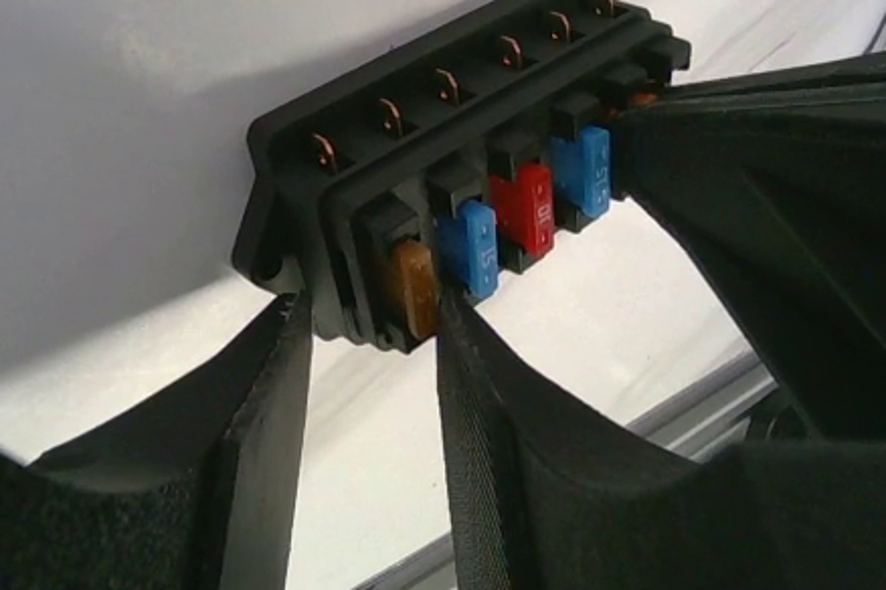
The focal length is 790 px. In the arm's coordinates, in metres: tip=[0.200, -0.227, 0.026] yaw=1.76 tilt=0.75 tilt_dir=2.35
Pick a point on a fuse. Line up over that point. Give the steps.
Fuse: pixel (468, 237)
Spot straight below the gripper: (339, 300)
Offset right in the image: about 0.022 m
Offset up in the image: about 0.011 m
Image right, in the arm's axes = (cos(yaw), sin(yaw)) = (cos(1.76), sin(1.76)) = (-0.188, 0.982)
Image up, in the arm's axes = (-sin(yaw), cos(yaw)) = (-0.982, -0.188)
Move = offset right * image right + offset up * image up = 0.022 * (-0.188, 0.982) + 0.011 * (-0.982, -0.188) = (-0.015, 0.020) m
Target = tip + move = (0.200, -0.227) + (-0.015, 0.020) = (0.185, -0.207) m
Distance to move = sqrt((-0.015)^2 + 0.020^2) = 0.025 m
Lined up before moving (within 0.02 m)? 0.025 >= 0.02, so no
